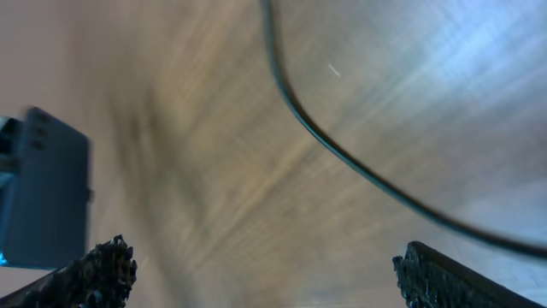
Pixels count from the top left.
How far is the spot at pixel (429, 48) from where the picture was taken?
Answer: Approx. 136 mm.
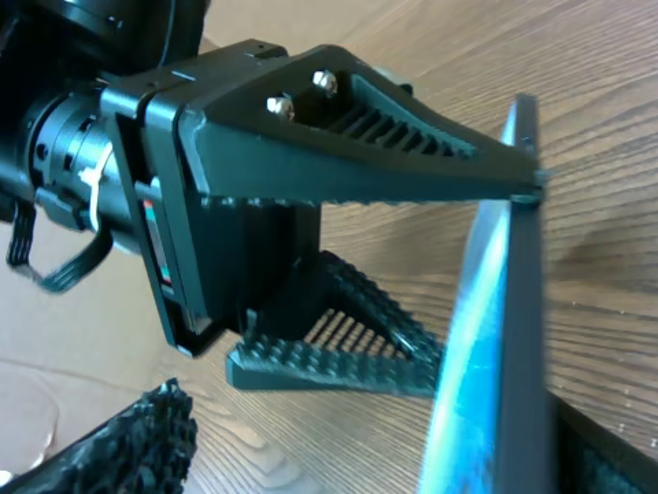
How far is the spot at pixel (311, 448) from where the picture was taken?
Answer: Approx. 352 mm.
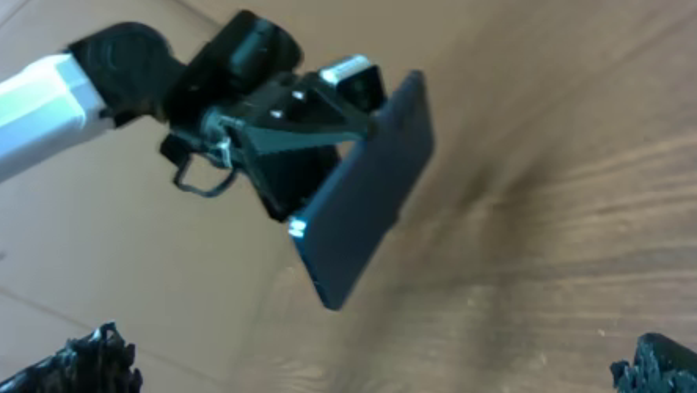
How far is the spot at pixel (149, 36) from where the picture was taken?
Answer: Approx. 385 mm.
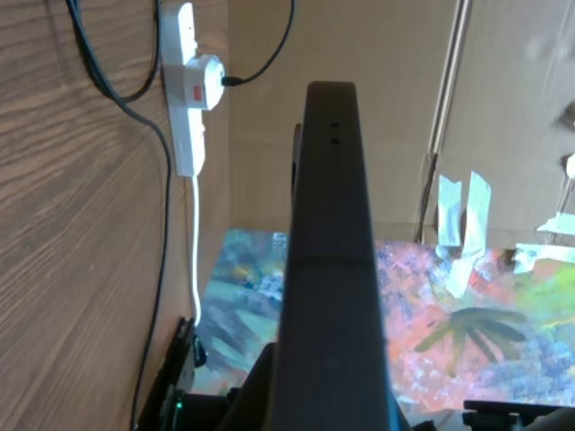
How far is the spot at pixel (8, 392) from where the picture was taken?
Answer: Approx. 261 mm.
